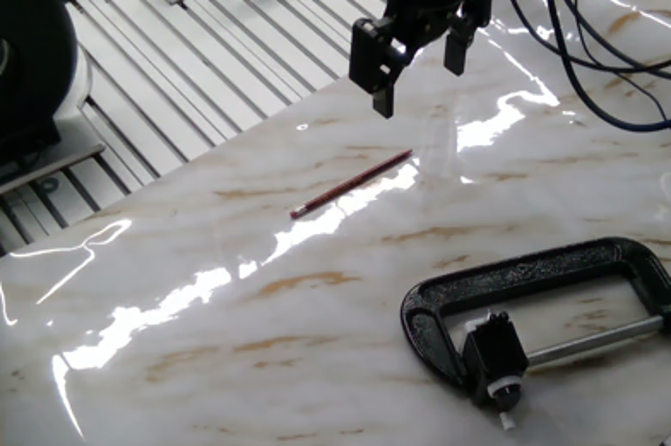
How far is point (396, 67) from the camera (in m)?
0.681
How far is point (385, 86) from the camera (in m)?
0.687
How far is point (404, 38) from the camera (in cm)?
66.8
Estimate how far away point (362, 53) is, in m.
0.656
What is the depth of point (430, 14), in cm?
66.9
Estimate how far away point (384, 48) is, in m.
0.681
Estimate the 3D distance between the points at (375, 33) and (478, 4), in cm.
12.7
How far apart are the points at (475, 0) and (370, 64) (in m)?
0.130
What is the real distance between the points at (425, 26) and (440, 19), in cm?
2.9
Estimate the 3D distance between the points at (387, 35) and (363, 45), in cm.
3.7
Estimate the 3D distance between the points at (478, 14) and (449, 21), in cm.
5.4
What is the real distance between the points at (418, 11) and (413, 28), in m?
0.015
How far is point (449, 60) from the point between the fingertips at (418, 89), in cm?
4.5
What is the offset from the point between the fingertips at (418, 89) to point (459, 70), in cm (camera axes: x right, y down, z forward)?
4.0, -2.0, 1.0
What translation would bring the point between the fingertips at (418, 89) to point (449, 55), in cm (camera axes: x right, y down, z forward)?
3.0, -3.5, 1.0
